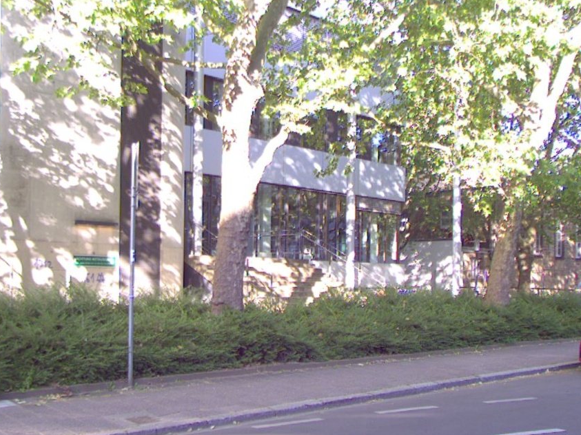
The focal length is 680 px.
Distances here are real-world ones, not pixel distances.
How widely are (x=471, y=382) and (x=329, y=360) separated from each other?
236 centimetres

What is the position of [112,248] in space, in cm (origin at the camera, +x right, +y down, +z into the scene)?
(-479, 80, 1806)

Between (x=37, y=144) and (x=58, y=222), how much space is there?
76.2 inches

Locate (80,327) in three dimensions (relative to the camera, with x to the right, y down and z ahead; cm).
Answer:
(-296, 149, 934)

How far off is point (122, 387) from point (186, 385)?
2.99ft

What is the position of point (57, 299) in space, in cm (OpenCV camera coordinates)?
(-358, 119, 1016)

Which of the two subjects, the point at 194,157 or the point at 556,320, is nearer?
the point at 556,320

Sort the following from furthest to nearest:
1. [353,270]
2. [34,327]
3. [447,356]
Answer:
1. [353,270]
2. [447,356]
3. [34,327]

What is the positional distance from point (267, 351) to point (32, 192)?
8485mm

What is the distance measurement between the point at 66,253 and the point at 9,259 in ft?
4.93

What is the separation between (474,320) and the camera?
52.4 feet

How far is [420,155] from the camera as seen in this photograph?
3967cm

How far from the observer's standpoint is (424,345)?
46.3 ft

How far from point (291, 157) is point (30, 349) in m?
22.0

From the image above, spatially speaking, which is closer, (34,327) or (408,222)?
(34,327)

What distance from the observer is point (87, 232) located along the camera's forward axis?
1755 cm

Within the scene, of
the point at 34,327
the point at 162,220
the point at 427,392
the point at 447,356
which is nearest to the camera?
the point at 34,327

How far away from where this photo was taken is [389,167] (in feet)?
114

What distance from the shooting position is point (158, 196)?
19251 millimetres

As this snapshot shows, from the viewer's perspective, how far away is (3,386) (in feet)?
26.0

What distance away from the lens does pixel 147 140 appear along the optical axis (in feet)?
62.5

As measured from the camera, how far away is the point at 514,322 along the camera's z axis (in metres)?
16.8

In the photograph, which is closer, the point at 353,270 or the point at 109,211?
the point at 109,211
